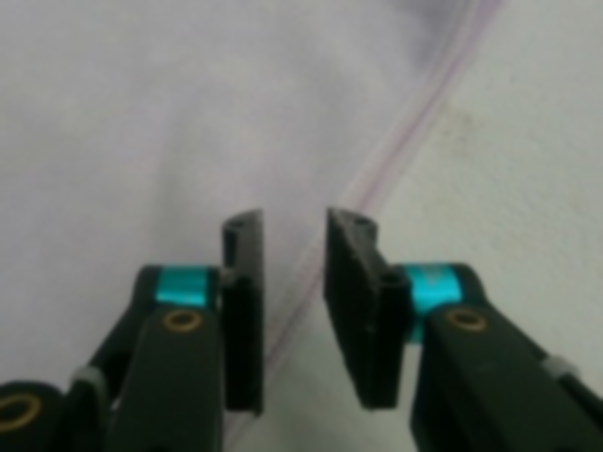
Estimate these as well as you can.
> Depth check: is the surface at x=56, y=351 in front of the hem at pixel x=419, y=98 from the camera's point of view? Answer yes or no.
yes
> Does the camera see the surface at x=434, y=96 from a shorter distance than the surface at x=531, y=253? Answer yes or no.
no
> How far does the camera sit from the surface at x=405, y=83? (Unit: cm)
The distance from the camera to the surface at x=405, y=83 comes out to 17.6 centimeters.
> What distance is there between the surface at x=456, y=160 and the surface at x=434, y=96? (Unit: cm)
The straight-line distance between the surface at x=456, y=160 and the surface at x=434, y=96 is 3.1 centimeters.
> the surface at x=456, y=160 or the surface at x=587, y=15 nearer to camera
Between the surface at x=456, y=160 and the surface at x=587, y=15, the one that comes first in depth is the surface at x=456, y=160.
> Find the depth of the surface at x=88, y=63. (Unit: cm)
Relative to the camera, the surface at x=88, y=63 sits at a depth of 17.8 centimeters.
